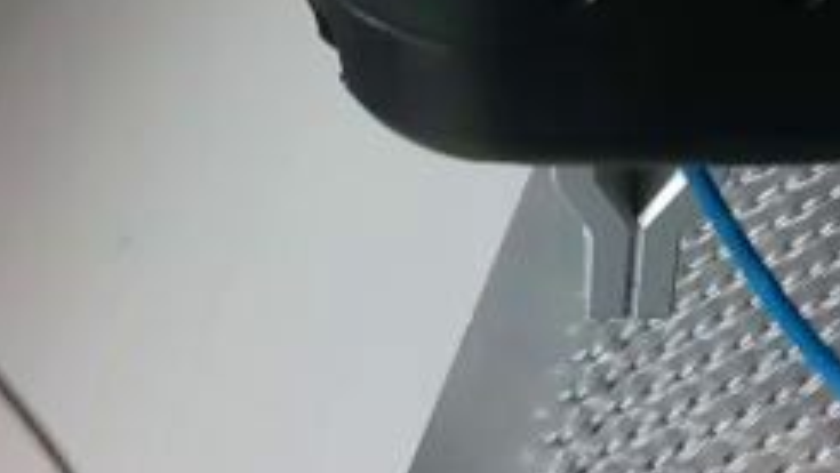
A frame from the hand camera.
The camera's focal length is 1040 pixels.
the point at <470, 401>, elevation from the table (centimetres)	0
